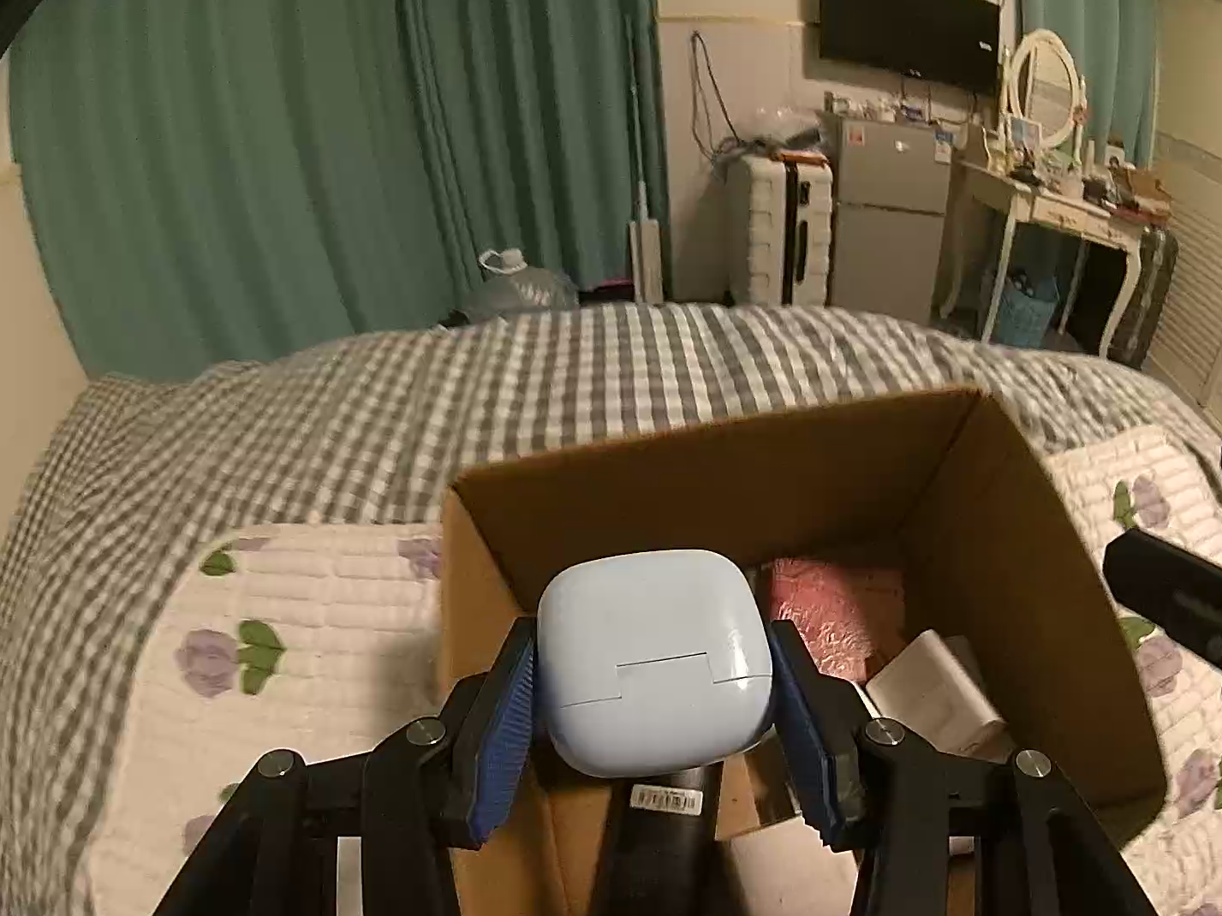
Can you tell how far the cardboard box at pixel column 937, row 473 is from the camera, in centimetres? 22.2 centimetres
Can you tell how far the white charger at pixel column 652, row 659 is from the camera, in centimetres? 9.9 centimetres
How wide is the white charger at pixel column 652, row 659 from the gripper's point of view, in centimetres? 4.7 centimetres
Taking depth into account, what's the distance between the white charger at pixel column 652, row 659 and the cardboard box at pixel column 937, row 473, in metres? 0.186 metres
